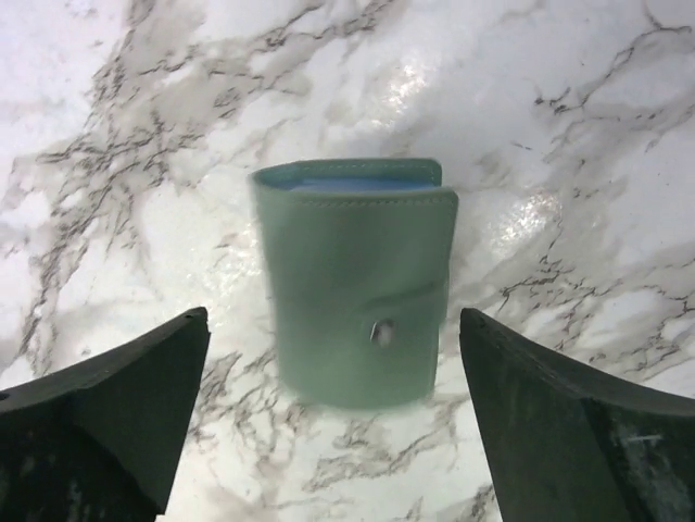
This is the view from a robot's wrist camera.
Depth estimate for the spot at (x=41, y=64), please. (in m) 0.220 m.
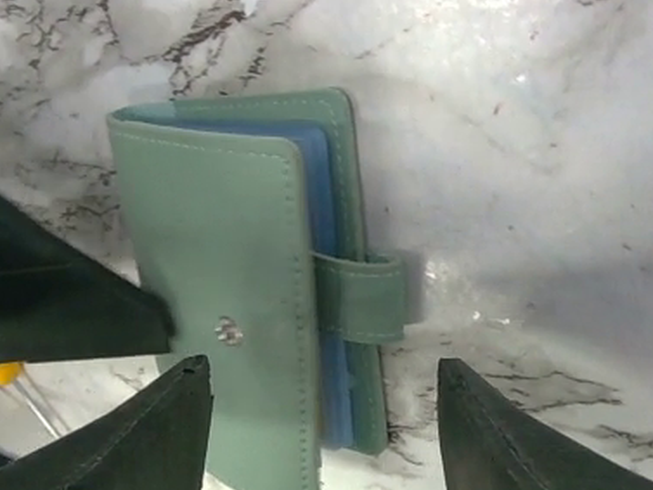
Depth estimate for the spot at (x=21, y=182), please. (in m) 0.254 m.
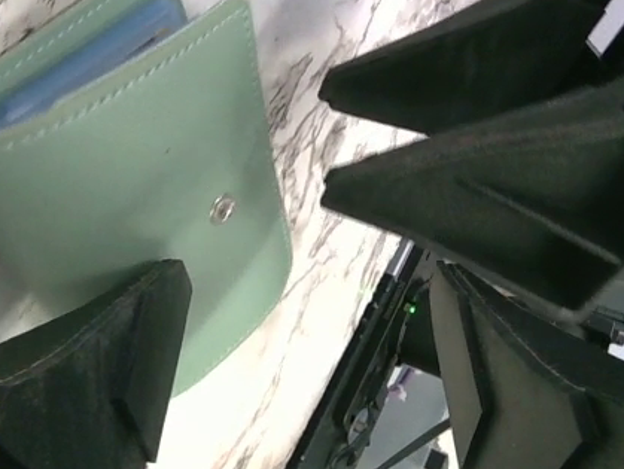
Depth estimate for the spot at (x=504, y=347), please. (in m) 0.096 m.
